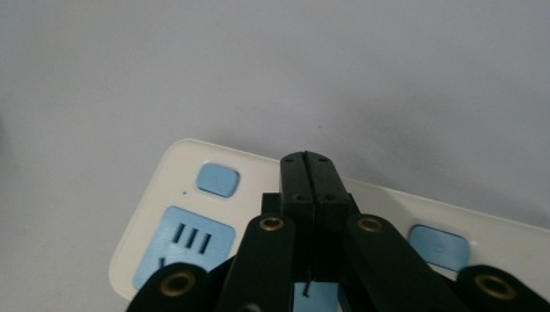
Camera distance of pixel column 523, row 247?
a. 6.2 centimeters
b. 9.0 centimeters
b.
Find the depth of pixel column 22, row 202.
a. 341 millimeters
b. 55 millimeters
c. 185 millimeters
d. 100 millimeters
c.
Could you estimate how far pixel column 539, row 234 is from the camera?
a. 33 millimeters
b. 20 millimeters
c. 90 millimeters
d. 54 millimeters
c.
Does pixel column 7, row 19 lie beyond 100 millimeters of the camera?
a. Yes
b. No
a.
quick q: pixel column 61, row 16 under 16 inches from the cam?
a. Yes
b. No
a.
